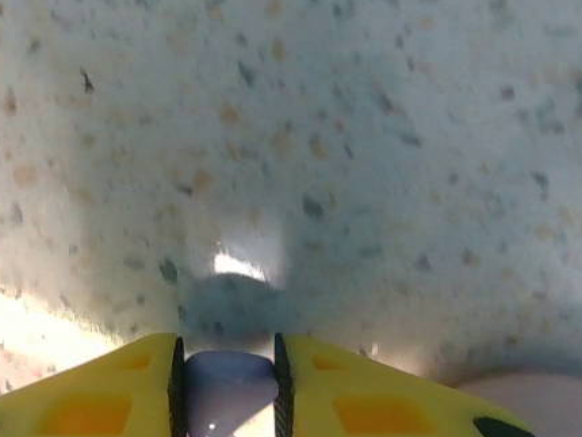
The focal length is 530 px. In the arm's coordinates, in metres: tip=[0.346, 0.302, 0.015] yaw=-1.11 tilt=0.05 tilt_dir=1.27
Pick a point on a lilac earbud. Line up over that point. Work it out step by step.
Lilac earbud: pixel (230, 386)
Going straight down, the gripper lands at: (230, 361)
Offset right in the picture ≈ 0.000 m
Offset up in the picture ≈ 0.004 m
Picture right, in the arm's axes = (cos(yaw), sin(yaw)) = (cos(-1.11), sin(-1.11)) = (0.445, -0.896)
Picture up, in the arm's axes = (-sin(yaw), cos(yaw)) = (0.896, 0.445)
Move = offset right × picture right + offset up × picture up = 0.000 × (0.445, -0.896) + 0.004 × (0.896, 0.445) = (0.004, 0.002) m
Target = tip + move = (0.346, 0.302) + (0.004, 0.002) = (0.350, 0.304) m
Length of the move = √(0.004² + 0.002²) = 0.004 m
Lined up already (within 0.02 m)? 0.004 < 0.02, so yes
